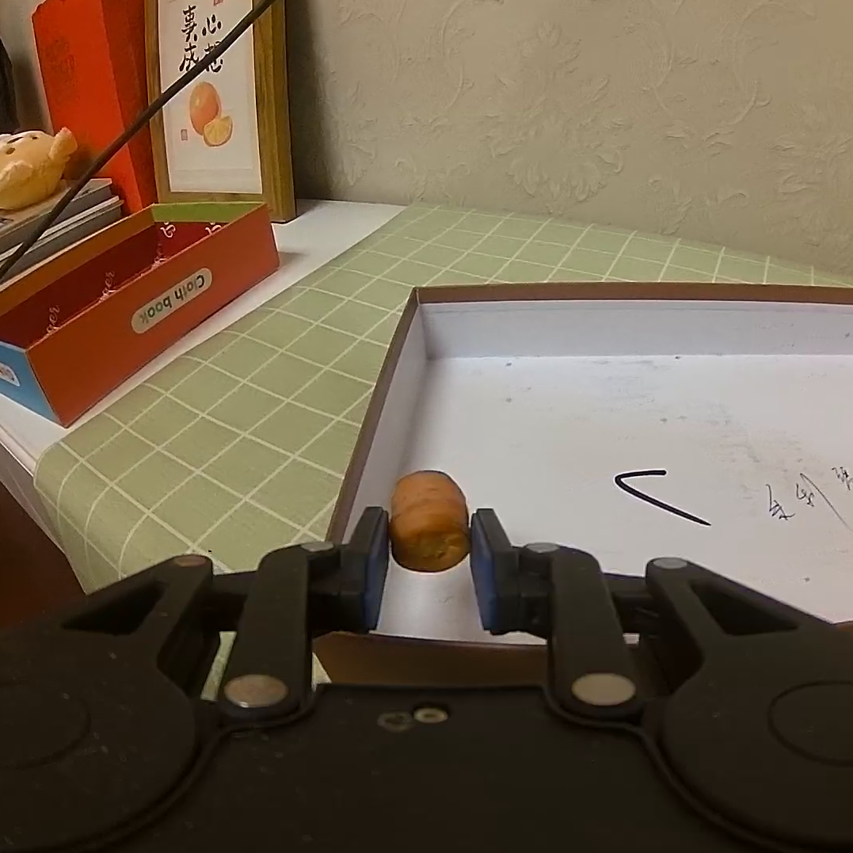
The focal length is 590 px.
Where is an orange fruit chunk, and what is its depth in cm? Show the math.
Location: (428, 531)
Opposite edges: (429, 470), (429, 573)
Apparent size = 573 − 470 = 103 px
Real size ≈ 2.8 cm
Depth = focal length × real size ÷ apparent size = 590 × 2.8 ÷ 103 = 16.0 cm
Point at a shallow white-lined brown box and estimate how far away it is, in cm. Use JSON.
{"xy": [684, 416], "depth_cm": 27.4}
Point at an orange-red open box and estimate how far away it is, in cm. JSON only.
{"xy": [130, 313], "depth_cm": 35.5}
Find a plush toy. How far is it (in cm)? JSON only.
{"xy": [11, 170], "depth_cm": 60.0}
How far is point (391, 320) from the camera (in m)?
0.379
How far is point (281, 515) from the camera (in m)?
0.250
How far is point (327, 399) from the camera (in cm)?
31.8
